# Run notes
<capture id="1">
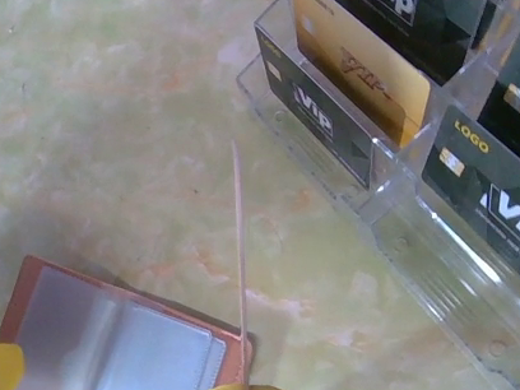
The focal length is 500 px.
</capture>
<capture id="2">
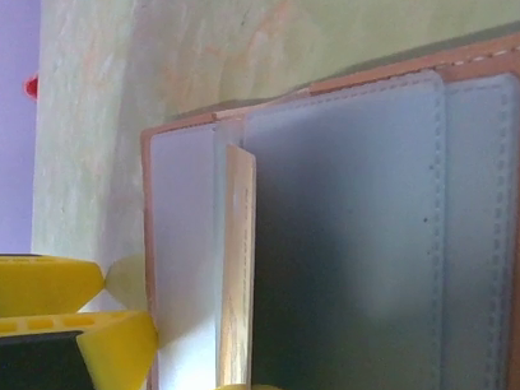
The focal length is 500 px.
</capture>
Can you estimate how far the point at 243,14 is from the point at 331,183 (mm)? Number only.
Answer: 68
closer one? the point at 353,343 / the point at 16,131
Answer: point at 353,343
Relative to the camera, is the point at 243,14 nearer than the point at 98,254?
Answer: yes
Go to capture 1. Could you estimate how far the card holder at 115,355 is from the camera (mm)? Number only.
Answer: 274
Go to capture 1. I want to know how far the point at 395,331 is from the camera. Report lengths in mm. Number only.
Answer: 234
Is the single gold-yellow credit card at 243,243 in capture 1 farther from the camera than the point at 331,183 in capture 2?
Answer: yes
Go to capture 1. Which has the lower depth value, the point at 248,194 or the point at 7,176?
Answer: point at 248,194
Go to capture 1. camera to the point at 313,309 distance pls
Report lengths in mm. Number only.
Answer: 251
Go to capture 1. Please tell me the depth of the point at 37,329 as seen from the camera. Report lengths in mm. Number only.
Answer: 308
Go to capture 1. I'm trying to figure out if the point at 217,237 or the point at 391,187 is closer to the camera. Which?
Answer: point at 391,187
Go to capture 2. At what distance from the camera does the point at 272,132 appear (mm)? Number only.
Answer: 121
